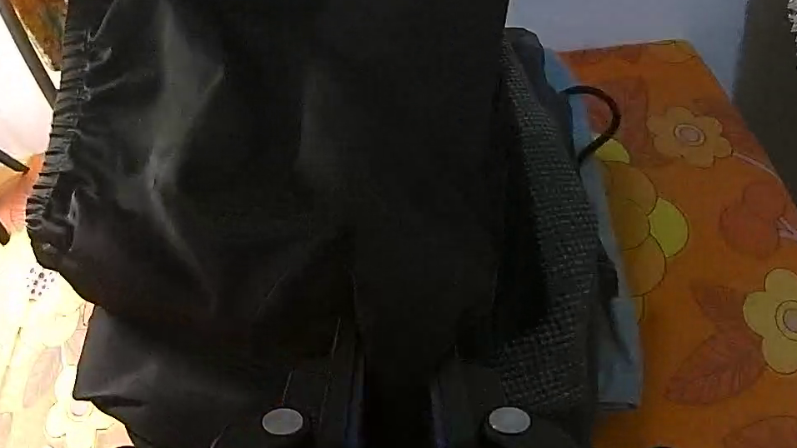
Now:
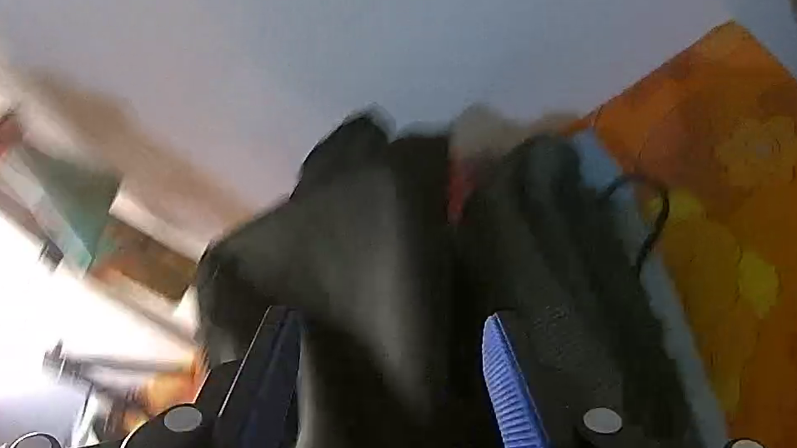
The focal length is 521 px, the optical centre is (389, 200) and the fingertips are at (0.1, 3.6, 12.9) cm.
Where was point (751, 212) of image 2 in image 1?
[672, 175]
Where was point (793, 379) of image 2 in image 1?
[693, 315]
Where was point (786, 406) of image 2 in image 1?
[687, 335]
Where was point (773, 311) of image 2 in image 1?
[680, 255]
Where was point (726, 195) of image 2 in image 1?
[651, 155]
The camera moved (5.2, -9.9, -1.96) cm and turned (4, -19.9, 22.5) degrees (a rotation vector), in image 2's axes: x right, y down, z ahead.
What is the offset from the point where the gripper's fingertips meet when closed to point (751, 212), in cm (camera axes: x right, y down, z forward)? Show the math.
Match in image 1: (672, 175)
Lens distortion: too large to triangulate
Depth by eye ≈ 26.3 cm
Right of the camera ≈ 22.3 cm
Down from the camera ≈ 0.8 cm
Offset = (right, down, depth) - fingertips = (22.3, 0.8, 26.3) - (0.1, 3.6, 12.9) = (22.2, -2.8, 13.4) cm
Between the fingers? no
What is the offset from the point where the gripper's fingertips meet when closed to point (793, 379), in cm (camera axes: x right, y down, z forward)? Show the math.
Match in image 1: (693, 315)
Lens distortion: too large to triangulate
Depth by eye ≈ 19.2 cm
Right of the camera ≈ 20.5 cm
Down from the camera ≈ 9.1 cm
Offset = (right, down, depth) - fingertips = (20.5, 9.1, 19.2) - (0.1, 3.6, 12.9) = (20.4, 5.5, 6.3) cm
Between the fingers? no
